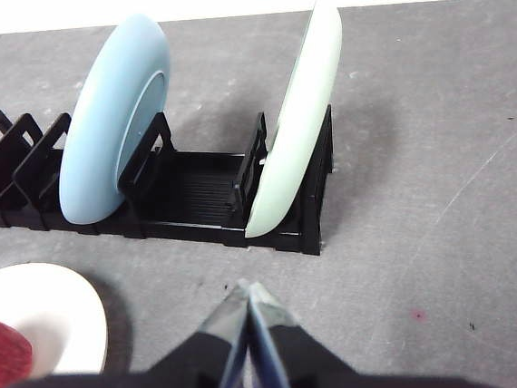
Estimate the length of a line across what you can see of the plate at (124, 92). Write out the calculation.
Physical size ~ 18.0 cm
Edge pixels: (69, 220), (155, 23)
Size in pixels = sqrt((155 - 69)**2 + (220 - 23)**2) = 215 px
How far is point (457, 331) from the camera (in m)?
0.303
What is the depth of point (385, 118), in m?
0.475
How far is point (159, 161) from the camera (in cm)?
45.4
